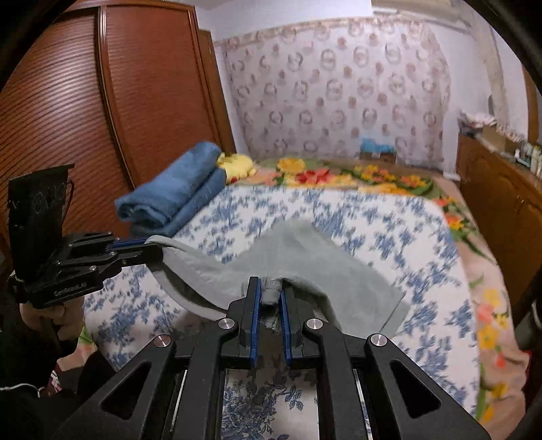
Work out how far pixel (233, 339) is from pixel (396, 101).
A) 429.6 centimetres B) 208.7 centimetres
B) 208.7 centimetres
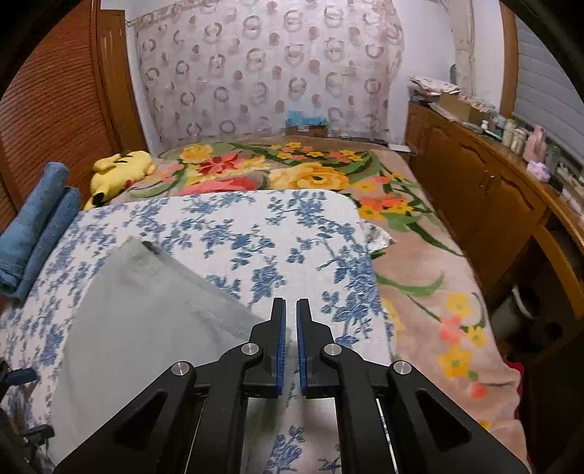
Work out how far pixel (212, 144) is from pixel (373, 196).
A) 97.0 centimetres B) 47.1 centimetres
A) 97.0 centimetres
